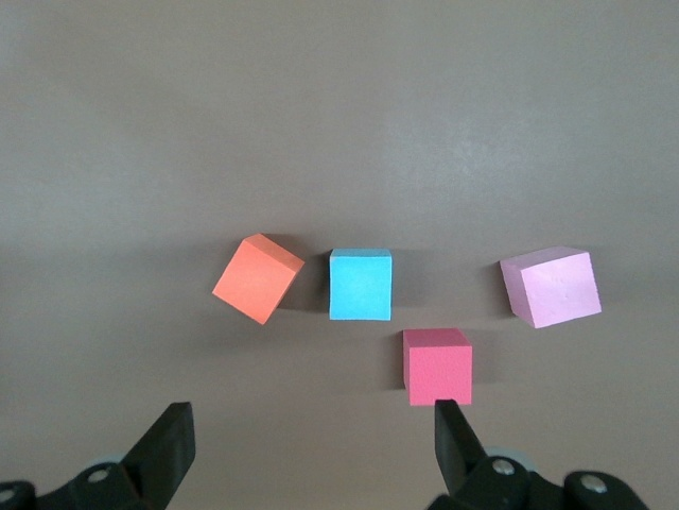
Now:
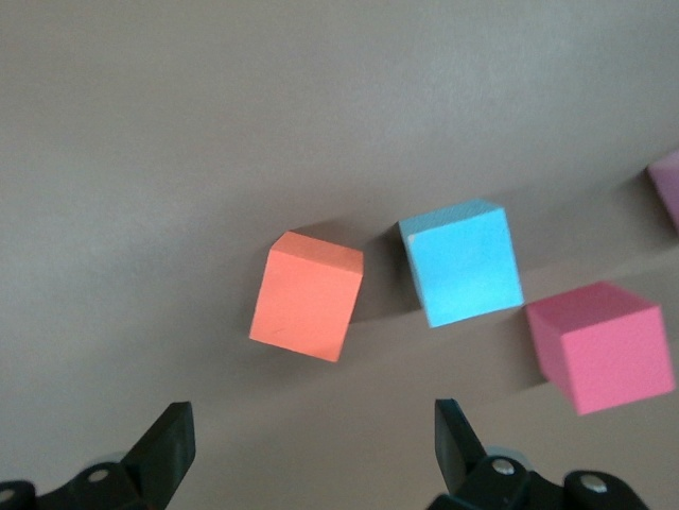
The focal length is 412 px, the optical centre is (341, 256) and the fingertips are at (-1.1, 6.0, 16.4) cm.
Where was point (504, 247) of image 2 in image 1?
[387, 281]
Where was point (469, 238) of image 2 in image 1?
[367, 269]
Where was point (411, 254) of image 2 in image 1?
[330, 269]
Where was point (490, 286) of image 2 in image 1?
[373, 303]
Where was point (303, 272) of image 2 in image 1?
[259, 260]
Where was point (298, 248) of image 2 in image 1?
[262, 245]
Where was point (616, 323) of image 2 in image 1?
[445, 349]
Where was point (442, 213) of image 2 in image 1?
[361, 250]
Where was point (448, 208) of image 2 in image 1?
[366, 249]
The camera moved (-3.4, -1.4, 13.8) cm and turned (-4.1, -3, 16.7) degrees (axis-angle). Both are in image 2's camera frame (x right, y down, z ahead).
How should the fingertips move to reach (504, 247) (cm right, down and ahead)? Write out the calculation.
Match in image 1: (387, 281)
Lens distortion: small
Without the rotation = (387, 281) rotated by (4.1, 3, -16.7) degrees = (410, 234)
Shift in x = 410 - 504 = -94 px
Pixels from centre = 410 - 341 = 69 px
Depth = (focal length · move right - pixels from centre · move ahead) / shift = (412 · (-3.4) - 69 · 13.8) / (-94) = (-1400.8 - 952.2) / (-94) = -2353 / (-94) = 25.0 cm
Right of the camera = (x - centre x) · depth / focal length = (504 - 341) · 25.0 / 412 = 9.9 cm
Down from the camera = (y - centre y) · depth / focal length = (247 - 256) · 25.0 / 412 = -0.5 cm
Offset = (right, down, depth) - fingertips = (9.9, -0.5, 25.0) - (-1.1, 6.0, 16.4) = (11.0, -6.5, 8.6) cm
Between the fingers? no
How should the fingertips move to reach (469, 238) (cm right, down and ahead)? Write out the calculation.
Match in image 1: (367, 269)
Lens distortion: small
Without the rotation = (367, 269) rotated by (4.1, 3, -16.7) degrees = (387, 229)
Shift in x = 387 - 469 = -82 px
Pixels from centre = 387 - 341 = 46 px
Depth = (focal length · move right - pixels from centre · move ahead) / shift = (412 · (-3.4) - 46 · 13.8) / (-82) = (-1400.8 - 634.8) / (-82) = -2035.6 / (-82) = 24.8 cm
Right of the camera = (x - centre x) · depth / focal length = (469 - 341) · 24.8 / 412 = 7.7 cm
Down from the camera = (y - centre y) · depth / focal length = (238 - 256) · 24.8 / 412 = -1.1 cm
Offset = (right, down, depth) - fingertips = (7.7, -1.1, 24.8) - (-1.1, 6.0, 16.4) = (8.8, -7.1, 8.4) cm
Between the fingers? no
